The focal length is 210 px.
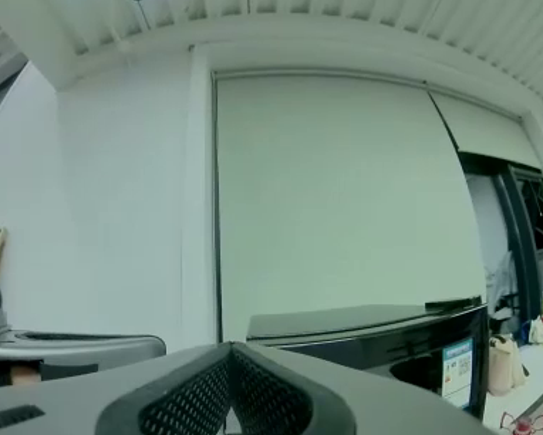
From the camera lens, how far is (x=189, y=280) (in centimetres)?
79.5

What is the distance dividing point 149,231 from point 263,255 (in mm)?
551

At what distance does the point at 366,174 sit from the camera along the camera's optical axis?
126.1 cm

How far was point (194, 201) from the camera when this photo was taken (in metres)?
0.918

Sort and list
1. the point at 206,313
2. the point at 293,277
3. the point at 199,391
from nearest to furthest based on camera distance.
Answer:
the point at 199,391 < the point at 206,313 < the point at 293,277

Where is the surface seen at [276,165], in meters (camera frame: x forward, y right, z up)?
(1.213, 0.031, 0.293)

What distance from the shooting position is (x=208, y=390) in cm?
7.2

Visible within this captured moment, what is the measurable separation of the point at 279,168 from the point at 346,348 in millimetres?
1066

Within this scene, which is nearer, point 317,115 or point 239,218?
point 239,218

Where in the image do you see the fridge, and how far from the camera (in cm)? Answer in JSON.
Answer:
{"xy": [385, 333], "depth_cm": 24.8}

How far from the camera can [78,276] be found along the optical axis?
0.767m

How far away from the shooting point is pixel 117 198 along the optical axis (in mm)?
913

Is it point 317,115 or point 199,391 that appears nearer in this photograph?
point 199,391

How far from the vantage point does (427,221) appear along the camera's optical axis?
1213 millimetres

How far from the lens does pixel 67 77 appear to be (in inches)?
44.79

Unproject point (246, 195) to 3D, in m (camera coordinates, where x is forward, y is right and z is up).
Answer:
(1.131, -0.130, 0.118)

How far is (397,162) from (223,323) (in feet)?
4.598

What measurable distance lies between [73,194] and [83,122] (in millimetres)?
556
